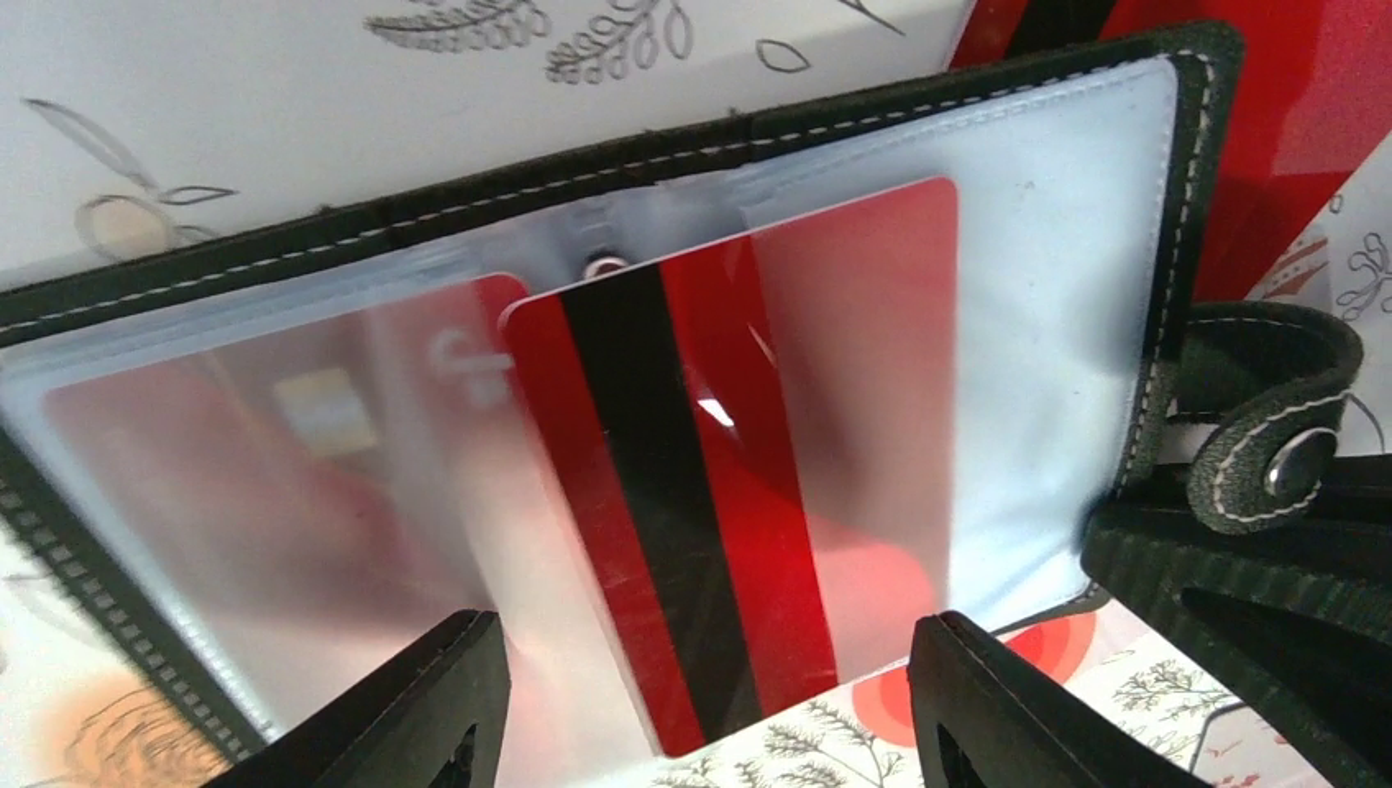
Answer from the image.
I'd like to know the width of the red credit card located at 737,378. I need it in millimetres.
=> 53
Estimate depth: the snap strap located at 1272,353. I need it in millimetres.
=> 101
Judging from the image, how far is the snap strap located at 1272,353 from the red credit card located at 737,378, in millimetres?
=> 79
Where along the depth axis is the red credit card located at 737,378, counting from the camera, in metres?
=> 0.087
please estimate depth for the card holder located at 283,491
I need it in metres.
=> 0.085
